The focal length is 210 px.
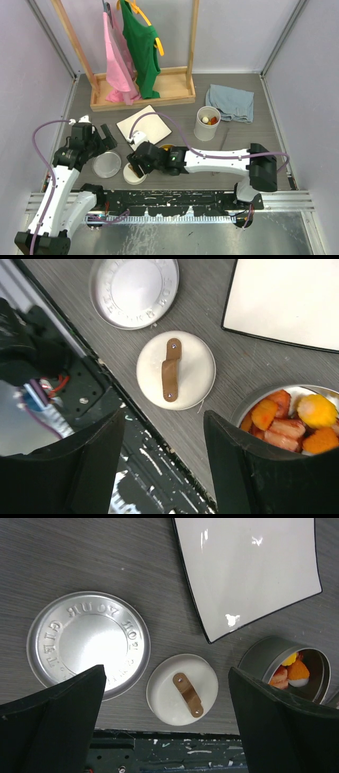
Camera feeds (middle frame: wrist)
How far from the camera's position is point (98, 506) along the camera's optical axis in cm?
9.5

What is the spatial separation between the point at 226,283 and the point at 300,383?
0.16m

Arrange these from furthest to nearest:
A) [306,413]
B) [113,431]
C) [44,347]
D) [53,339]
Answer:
[53,339], [44,347], [306,413], [113,431]

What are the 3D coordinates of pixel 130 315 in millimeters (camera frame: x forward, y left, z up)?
(311, 54, 110)

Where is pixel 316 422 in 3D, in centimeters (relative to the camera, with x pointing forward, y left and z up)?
(22.0, -16.0, -3.6)

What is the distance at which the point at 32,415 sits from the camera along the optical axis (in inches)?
14.16

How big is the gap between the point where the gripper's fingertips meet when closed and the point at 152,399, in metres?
0.13

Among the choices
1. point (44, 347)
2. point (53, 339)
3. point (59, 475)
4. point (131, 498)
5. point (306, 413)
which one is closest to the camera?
point (59, 475)

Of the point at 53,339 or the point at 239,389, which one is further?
the point at 53,339

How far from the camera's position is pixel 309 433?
0.23 meters

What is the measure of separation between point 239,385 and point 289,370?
0.06 metres

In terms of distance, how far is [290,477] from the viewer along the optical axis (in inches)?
1.95

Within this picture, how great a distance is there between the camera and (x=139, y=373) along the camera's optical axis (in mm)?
286

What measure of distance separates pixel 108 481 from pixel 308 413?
0.714 ft

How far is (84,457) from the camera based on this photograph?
79mm

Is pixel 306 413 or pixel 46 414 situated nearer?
pixel 306 413

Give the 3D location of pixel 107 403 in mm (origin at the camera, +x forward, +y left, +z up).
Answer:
(324, 92, -22)

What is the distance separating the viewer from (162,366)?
10.10 inches

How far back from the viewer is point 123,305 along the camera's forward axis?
0.31 metres

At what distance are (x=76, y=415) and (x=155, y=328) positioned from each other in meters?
0.18

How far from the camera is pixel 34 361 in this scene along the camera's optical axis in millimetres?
256

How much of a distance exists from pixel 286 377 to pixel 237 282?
0.13 m

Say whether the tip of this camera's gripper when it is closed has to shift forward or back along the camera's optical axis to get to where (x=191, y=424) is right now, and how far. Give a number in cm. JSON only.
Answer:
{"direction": "forward", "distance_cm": 14.5}

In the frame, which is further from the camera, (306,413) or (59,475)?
(306,413)

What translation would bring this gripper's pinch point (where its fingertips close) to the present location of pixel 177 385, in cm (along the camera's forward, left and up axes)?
(11.9, -1.6, 2.2)

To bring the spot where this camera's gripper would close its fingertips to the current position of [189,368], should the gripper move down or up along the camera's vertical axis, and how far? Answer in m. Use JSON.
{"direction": "up", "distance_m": 0.044}

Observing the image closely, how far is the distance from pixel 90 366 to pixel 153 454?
0.17 m
